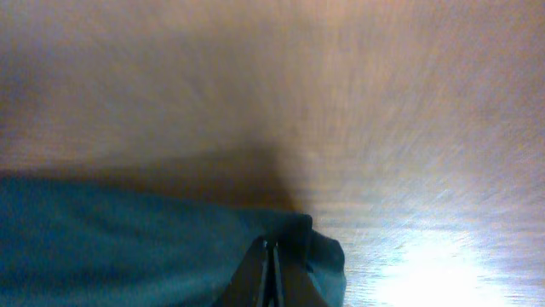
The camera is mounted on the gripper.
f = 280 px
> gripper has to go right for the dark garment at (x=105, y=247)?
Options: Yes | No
No
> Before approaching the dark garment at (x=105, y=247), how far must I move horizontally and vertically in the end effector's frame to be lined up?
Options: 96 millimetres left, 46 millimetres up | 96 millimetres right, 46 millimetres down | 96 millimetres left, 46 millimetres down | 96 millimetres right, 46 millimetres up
96 millimetres left, 46 millimetres down
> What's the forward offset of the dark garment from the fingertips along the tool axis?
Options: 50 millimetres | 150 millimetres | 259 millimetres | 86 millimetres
50 millimetres
